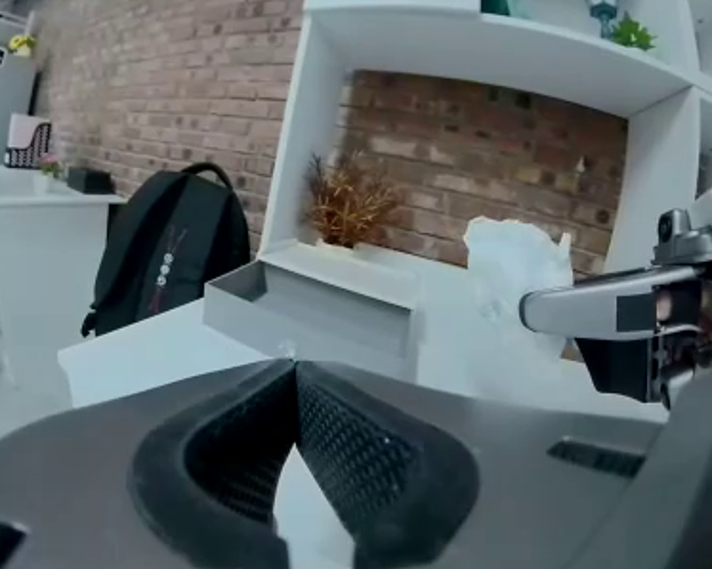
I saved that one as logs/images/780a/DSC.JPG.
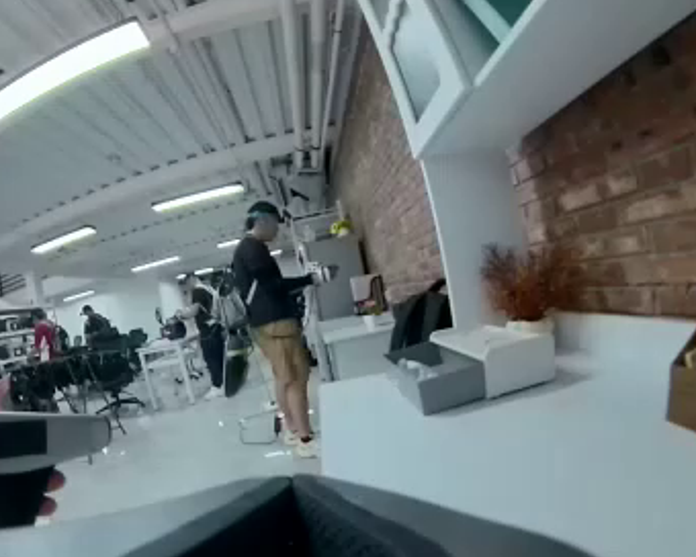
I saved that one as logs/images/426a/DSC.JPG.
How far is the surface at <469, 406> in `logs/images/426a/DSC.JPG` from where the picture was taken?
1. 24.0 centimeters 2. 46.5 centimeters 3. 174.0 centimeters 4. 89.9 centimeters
2
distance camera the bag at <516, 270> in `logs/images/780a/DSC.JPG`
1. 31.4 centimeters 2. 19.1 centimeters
2
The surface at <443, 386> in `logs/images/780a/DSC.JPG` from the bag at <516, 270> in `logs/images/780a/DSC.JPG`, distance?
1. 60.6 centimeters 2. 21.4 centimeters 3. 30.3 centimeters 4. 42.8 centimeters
2
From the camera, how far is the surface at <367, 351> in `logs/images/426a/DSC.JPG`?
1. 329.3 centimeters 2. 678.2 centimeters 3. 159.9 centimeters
3
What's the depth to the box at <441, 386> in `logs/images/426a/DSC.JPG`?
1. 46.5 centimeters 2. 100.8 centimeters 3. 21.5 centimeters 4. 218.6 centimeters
1
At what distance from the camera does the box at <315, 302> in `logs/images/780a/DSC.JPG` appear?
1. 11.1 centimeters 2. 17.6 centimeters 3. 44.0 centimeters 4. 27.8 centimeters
3
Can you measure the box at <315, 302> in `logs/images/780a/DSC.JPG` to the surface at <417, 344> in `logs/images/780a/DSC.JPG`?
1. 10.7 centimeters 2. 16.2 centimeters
2
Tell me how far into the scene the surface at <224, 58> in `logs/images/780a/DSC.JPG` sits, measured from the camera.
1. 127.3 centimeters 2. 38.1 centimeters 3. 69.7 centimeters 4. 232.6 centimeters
3
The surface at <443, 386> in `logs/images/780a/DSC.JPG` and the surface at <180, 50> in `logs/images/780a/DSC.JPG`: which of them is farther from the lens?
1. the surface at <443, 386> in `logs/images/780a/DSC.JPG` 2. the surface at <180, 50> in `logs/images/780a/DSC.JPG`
2
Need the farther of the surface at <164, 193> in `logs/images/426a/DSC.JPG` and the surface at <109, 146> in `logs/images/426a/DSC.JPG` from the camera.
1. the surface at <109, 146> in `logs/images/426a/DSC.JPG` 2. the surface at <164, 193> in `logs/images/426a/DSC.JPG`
2
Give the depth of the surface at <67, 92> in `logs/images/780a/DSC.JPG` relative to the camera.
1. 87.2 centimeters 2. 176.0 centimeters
1
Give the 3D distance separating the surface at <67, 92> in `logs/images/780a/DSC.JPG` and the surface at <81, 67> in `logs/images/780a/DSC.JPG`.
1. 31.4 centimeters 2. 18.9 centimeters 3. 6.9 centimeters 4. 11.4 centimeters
2
